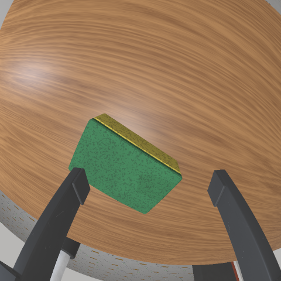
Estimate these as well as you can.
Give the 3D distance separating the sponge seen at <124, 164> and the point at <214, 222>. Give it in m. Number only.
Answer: 0.206
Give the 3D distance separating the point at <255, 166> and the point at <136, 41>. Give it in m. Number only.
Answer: 0.227
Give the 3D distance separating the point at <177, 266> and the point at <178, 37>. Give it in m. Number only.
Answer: 2.558
